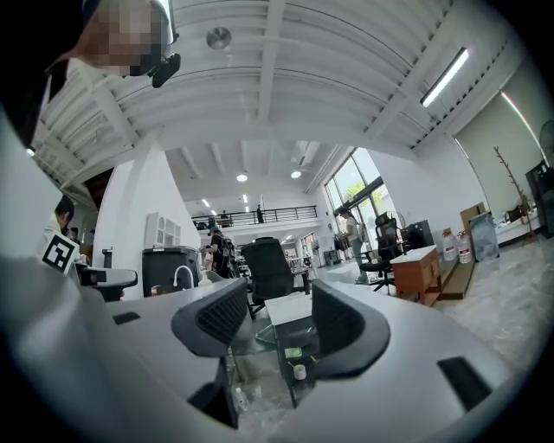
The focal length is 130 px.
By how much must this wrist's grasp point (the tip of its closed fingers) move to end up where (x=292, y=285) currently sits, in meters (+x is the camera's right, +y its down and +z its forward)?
(0.133, 0.538, 0.948)

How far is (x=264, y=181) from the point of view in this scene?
24.370ft

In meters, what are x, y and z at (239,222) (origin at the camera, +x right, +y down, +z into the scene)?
(-2.195, 0.283, 7.321)

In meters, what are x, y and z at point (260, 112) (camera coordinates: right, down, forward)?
(-0.214, -1.286, 1.340)

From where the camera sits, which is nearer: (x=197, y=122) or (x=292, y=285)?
(x=292, y=285)

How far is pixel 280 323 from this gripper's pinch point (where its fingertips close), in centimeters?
69.6

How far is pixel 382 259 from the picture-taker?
5.034 feet

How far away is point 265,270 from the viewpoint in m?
1.209

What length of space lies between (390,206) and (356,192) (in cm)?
171.6

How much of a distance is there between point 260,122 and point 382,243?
2535 millimetres

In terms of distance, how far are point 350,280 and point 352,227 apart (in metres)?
1.228

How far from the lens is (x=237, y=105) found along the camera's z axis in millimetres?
1321

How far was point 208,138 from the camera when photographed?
4.643ft

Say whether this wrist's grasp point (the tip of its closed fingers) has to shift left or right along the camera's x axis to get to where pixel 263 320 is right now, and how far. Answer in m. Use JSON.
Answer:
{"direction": "left", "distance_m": 0.179}

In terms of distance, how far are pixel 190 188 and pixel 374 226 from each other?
9.151m

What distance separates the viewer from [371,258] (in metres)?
1.855

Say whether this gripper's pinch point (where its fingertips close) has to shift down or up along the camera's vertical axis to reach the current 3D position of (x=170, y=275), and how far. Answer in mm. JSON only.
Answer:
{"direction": "down", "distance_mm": 524}

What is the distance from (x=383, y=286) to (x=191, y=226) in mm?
5268

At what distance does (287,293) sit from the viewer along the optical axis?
1.014 metres

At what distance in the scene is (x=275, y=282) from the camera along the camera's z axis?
114.5 cm

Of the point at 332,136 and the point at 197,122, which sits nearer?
the point at 197,122

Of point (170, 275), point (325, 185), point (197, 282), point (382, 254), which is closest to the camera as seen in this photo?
point (170, 275)

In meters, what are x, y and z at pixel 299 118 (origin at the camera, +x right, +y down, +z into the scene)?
(0.319, -1.414, 1.593)

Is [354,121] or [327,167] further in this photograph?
[327,167]

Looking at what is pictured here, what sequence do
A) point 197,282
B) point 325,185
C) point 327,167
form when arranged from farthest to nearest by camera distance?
1. point 325,185
2. point 327,167
3. point 197,282

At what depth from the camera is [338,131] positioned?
69.22 inches

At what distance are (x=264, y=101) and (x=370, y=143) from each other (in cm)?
195.6
